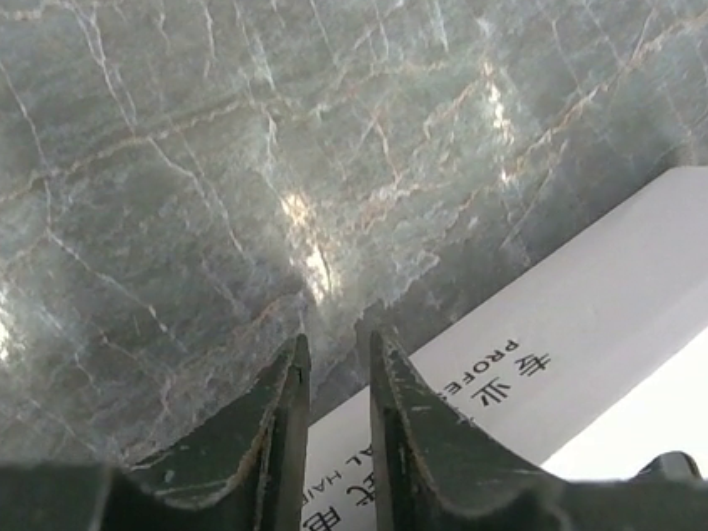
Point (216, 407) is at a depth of 17 centimetres.
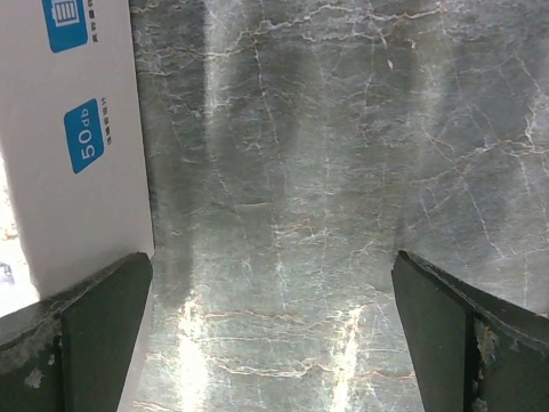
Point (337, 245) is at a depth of 16 centimetres.
